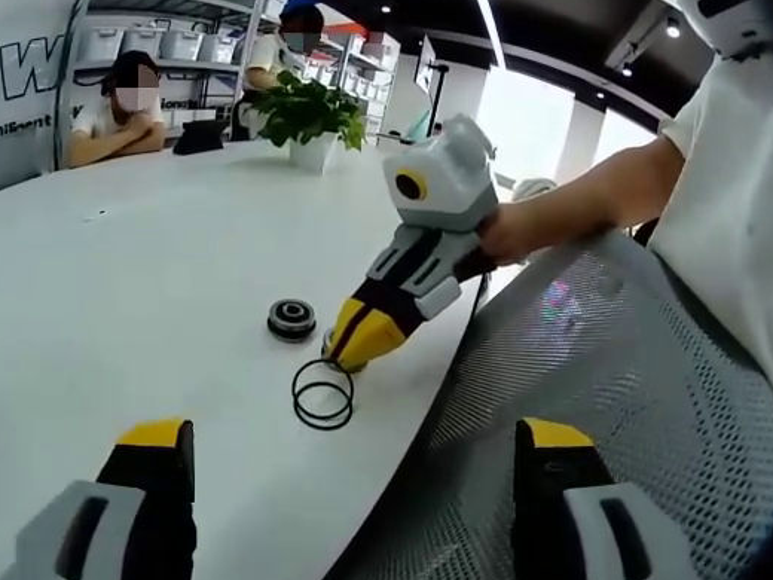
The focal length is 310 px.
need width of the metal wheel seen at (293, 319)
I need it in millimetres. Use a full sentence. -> The physical width of the metal wheel seen at (293, 319) comes out to 42 millimetres.
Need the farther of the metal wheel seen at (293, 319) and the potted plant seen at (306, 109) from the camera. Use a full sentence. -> For the metal wheel seen at (293, 319) versus the potted plant seen at (306, 109), the deeper object is the potted plant.
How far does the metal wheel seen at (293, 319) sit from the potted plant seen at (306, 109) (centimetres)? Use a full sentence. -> The potted plant seen at (306, 109) and the metal wheel seen at (293, 319) sit about 75.7 centimetres from each other.
